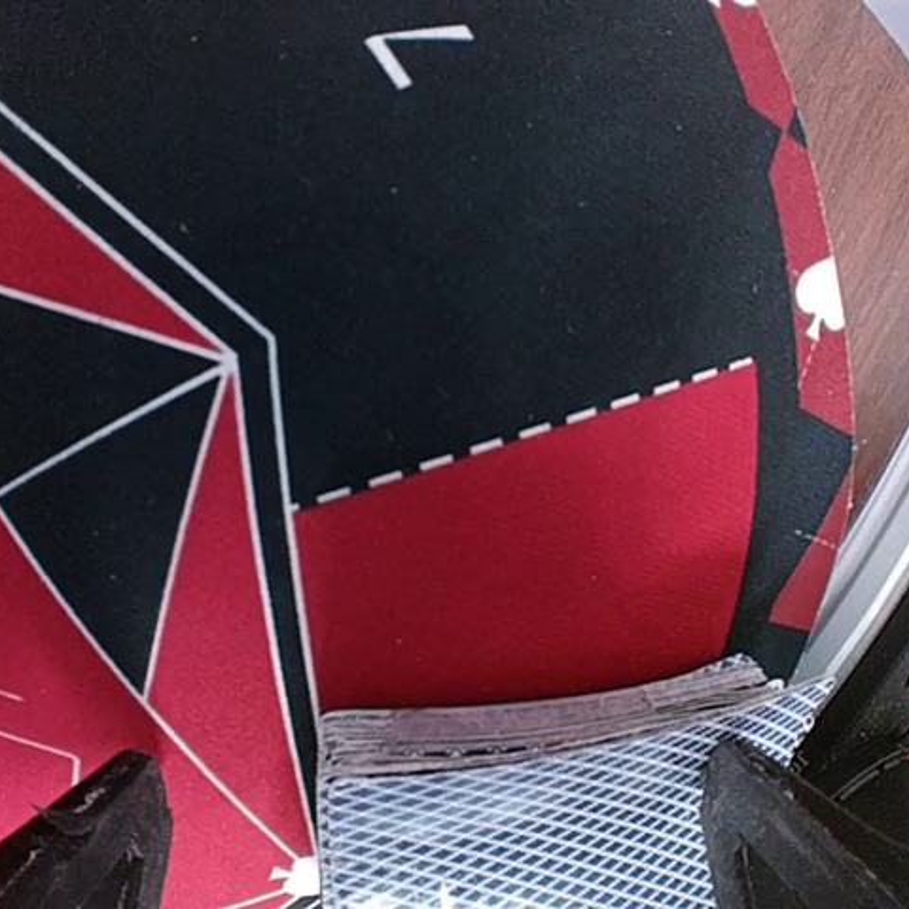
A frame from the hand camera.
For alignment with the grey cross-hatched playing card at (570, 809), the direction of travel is right.
